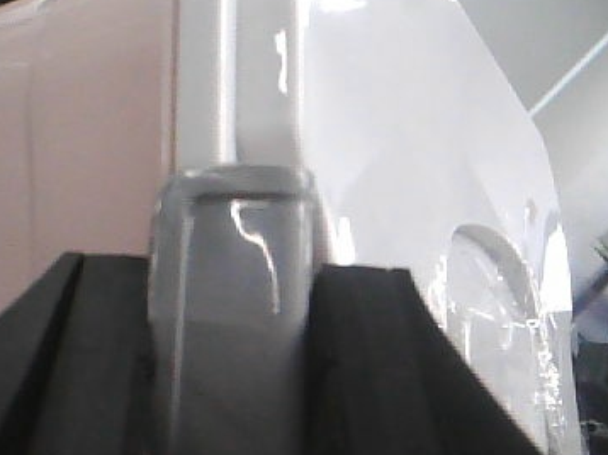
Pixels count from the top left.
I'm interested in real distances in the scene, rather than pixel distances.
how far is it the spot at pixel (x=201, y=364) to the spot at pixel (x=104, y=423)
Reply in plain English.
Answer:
Around 0.7 in, point to point.
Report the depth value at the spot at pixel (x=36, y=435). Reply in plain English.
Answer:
Estimated at 3.2 in.
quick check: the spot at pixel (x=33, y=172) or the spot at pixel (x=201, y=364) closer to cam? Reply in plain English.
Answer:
The spot at pixel (x=201, y=364), I think.
